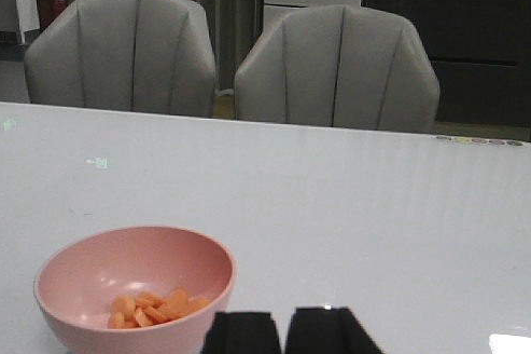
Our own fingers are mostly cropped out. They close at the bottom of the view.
Is the bowl seen at (157, 259) beyond where the jaws end up after a 200 mm advance along their pointing direction? -> yes
Can you confirm the bowl seen at (157, 259) lies to the right of the end effector? -> no
